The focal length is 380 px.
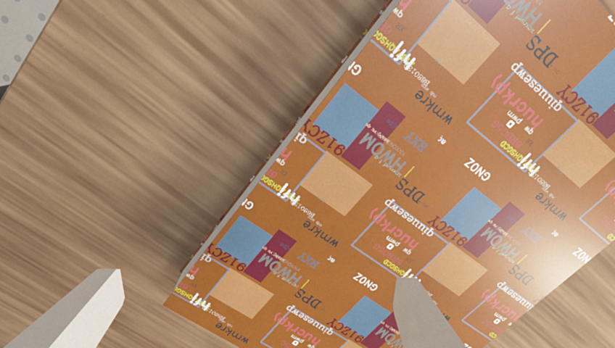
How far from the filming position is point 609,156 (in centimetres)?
18.1

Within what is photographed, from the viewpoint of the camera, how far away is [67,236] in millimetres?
231

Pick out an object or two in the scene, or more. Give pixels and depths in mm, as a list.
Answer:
- book (423, 181): 185 mm

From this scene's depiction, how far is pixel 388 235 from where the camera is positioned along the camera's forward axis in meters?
0.196

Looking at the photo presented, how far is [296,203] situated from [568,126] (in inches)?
5.17

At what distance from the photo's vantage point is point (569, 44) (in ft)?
0.533

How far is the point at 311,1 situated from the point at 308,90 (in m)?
0.043

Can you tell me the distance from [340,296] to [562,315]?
6.42 inches

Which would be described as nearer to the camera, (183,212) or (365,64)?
(365,64)

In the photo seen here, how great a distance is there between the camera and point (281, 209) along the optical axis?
19.0 centimetres

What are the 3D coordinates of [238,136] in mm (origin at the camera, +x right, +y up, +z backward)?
(-38, 20, -209)

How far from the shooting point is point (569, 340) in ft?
0.869

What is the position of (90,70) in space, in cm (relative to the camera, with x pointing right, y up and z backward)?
(-11.1, 5.3, -19.5)

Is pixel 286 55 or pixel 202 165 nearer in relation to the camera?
pixel 286 55

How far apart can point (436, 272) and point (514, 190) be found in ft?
0.191

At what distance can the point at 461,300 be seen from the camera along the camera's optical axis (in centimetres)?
21.2

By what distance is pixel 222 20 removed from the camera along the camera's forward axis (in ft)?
0.613

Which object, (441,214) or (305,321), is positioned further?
(305,321)
